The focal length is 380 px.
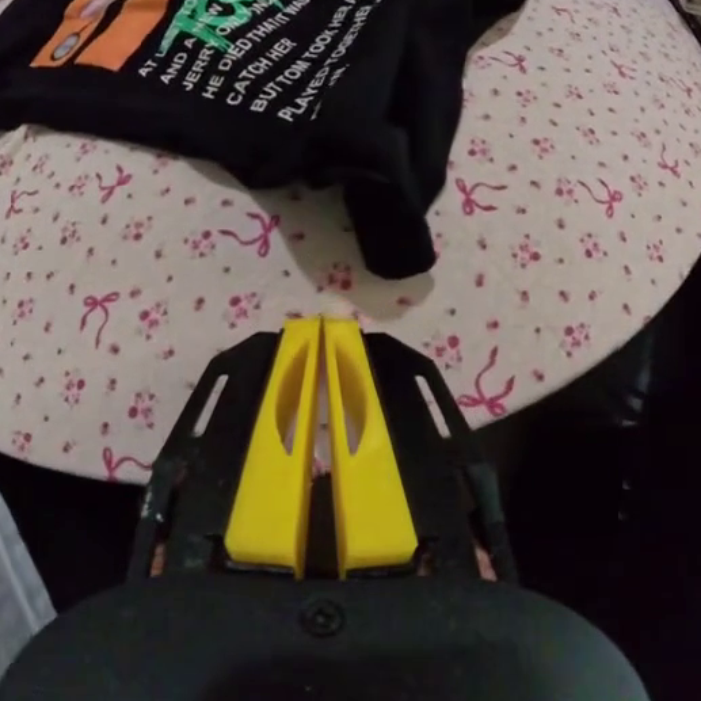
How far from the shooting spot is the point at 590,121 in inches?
8.15

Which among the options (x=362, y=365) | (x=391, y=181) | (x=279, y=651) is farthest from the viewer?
(x=391, y=181)

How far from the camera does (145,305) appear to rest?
0.175 metres

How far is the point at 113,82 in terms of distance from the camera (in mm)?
194

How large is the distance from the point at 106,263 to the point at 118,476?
0.377 ft

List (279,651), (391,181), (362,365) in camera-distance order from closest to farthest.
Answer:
(279,651) → (362,365) → (391,181)

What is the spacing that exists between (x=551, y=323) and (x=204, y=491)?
17.3 centimetres

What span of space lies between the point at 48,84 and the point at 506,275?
1.176ft

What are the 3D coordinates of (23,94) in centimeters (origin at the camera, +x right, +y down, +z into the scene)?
(-26.0, -20.5, 18.8)

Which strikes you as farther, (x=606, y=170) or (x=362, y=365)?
(x=606, y=170)

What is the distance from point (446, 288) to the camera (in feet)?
0.589

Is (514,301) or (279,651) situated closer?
(279,651)

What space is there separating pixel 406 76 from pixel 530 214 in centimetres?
11.1

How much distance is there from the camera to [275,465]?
7.4 centimetres

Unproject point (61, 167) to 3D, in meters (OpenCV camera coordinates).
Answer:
(-0.197, -0.124, 0.194)

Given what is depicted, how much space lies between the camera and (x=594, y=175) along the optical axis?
197 millimetres

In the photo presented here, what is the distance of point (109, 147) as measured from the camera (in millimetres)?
196

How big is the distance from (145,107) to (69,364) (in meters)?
0.169

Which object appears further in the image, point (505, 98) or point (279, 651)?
point (505, 98)

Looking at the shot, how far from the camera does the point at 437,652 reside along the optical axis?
1.69 inches

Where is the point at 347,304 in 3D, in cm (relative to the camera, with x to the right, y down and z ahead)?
(-0.1, -2.1, 17.7)

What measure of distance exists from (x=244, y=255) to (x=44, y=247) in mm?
137

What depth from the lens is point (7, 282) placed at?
0.581 ft
